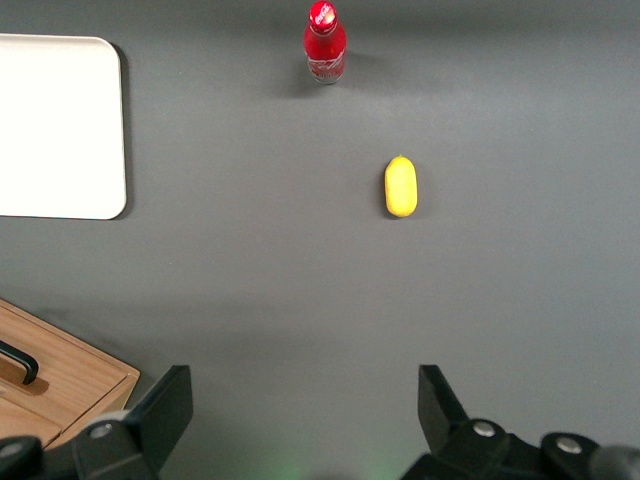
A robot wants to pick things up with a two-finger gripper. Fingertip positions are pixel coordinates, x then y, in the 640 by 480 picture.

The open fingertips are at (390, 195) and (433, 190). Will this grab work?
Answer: No

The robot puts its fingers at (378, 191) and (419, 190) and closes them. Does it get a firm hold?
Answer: Yes

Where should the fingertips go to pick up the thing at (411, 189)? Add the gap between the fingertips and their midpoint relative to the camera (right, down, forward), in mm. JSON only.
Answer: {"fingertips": [[377, 188], [420, 185]], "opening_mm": 63, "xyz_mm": [109, -79, 566]}

